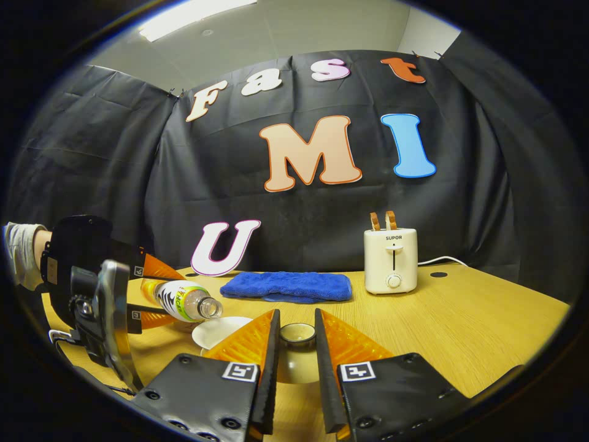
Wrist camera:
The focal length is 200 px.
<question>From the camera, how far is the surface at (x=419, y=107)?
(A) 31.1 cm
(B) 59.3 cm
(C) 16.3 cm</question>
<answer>(B) 59.3 cm</answer>
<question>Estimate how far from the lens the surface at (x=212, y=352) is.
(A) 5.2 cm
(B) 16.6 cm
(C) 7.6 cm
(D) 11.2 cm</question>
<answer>(C) 7.6 cm</answer>
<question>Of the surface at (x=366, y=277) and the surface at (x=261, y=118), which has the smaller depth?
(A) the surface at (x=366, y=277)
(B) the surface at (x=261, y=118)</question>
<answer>(A) the surface at (x=366, y=277)</answer>
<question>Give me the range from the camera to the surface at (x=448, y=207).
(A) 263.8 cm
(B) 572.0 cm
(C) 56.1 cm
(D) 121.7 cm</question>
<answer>(C) 56.1 cm</answer>
